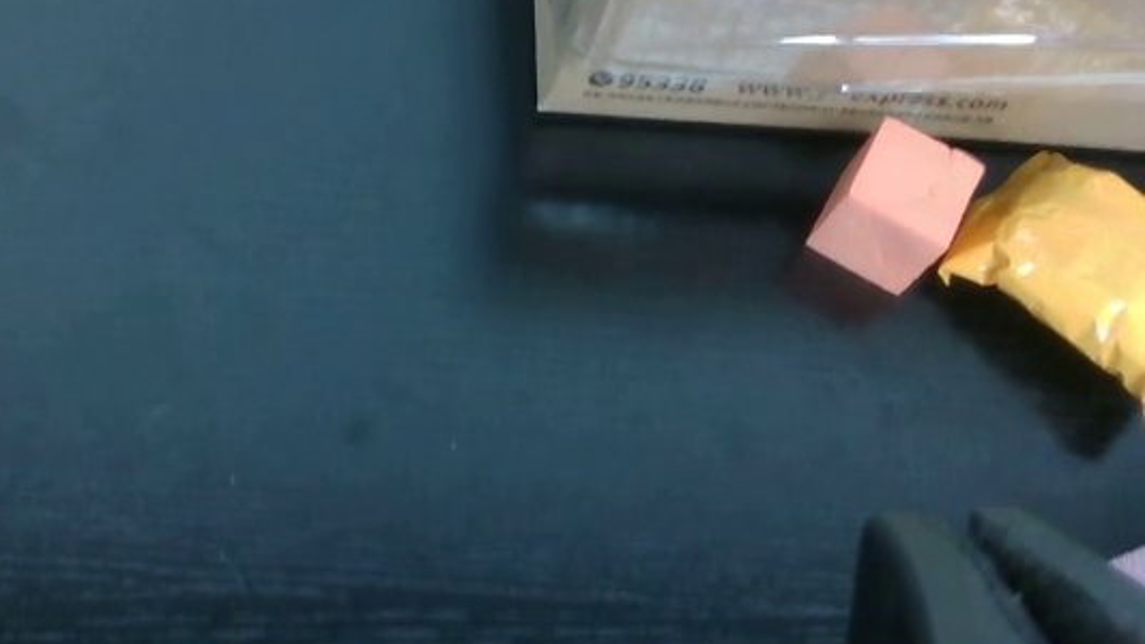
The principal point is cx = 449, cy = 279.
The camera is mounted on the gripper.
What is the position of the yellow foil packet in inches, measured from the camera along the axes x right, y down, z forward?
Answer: 8.0, -0.5, 17.2
